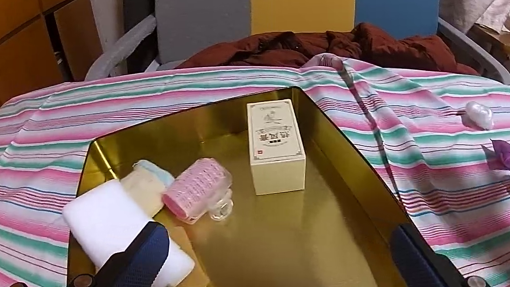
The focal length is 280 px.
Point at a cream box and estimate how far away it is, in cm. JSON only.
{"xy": [276, 150], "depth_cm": 25.7}
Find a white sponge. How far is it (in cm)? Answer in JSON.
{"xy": [115, 233], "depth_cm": 15.8}
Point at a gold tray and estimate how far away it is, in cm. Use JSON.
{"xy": [330, 259], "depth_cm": 22.4}
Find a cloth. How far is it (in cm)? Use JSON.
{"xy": [374, 125], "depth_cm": 35.8}
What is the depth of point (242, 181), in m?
0.293
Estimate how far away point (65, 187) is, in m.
0.283
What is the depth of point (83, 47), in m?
1.030
